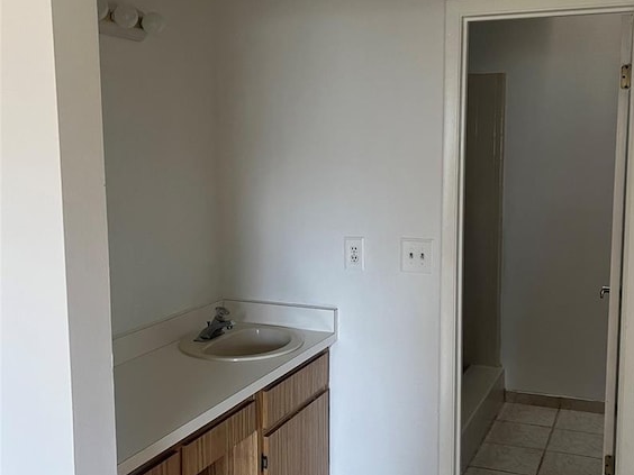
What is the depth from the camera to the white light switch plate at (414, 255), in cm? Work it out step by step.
Edge pixels: (414, 239), (414, 272)
Actual size parallel to the image plane ≈ 13.2 cm
Apparent size = 272 − 239 = 33 px
Focal length ≈ 700 px
Distance from the camera = focal length × actual size / apparent size = 700 × 13.2 / 33 = 280.0 cm
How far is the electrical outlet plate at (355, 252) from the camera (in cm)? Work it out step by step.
Edge pixels: (354, 237), (354, 269)
Actual size parallel to the image plane ≈ 13.4 cm
Apparent size = 269 − 237 = 32 px
Distance from the camera = focal length × actual size / apparent size = 700 × 13.4 / 32 = 293.1 cm
